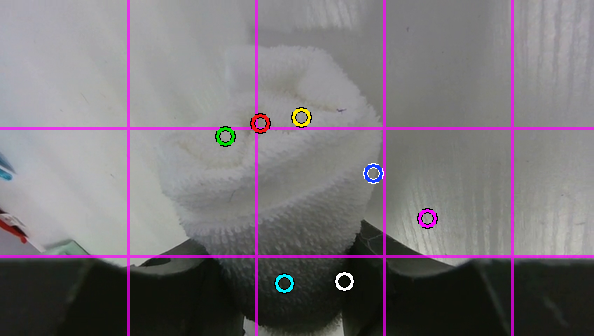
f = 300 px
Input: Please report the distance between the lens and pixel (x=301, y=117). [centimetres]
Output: 9.0
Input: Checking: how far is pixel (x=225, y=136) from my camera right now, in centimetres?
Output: 9.1
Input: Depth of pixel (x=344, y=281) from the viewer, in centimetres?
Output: 9.7
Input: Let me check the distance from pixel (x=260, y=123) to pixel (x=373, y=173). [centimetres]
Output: 3.8
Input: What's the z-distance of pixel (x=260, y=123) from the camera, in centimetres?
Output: 9.6
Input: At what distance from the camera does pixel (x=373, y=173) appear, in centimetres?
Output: 9.3
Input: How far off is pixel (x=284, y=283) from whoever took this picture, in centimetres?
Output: 9.1
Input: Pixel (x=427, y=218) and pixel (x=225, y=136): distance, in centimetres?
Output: 9.6
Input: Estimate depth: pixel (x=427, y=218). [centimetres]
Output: 13.4
